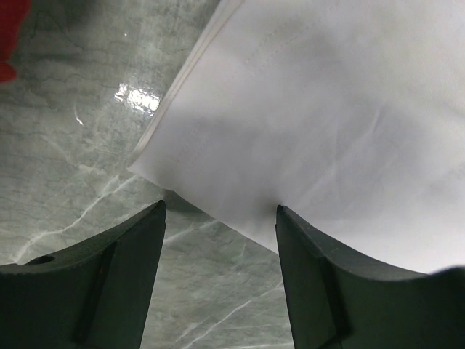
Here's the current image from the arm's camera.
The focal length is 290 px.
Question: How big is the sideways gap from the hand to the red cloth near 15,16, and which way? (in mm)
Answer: Left 51 millimeters.

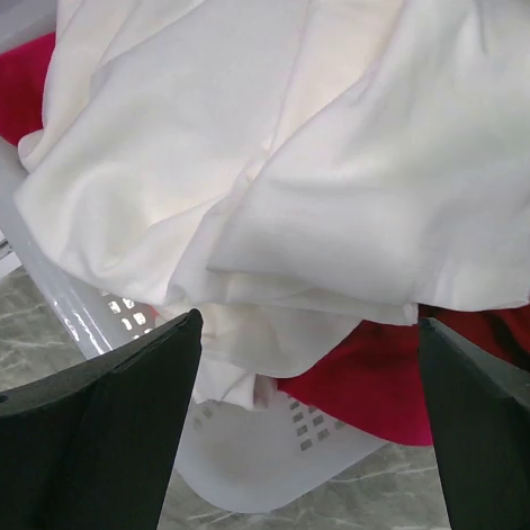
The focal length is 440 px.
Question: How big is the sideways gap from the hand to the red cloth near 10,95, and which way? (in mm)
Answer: Left 141 millimeters.

